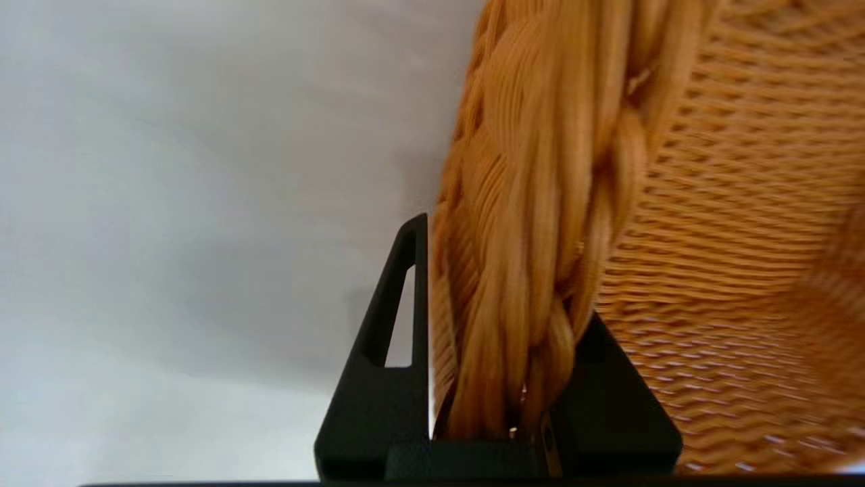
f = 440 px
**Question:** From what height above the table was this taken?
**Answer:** around 13.3 cm

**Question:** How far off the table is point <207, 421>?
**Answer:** around 0.0 cm

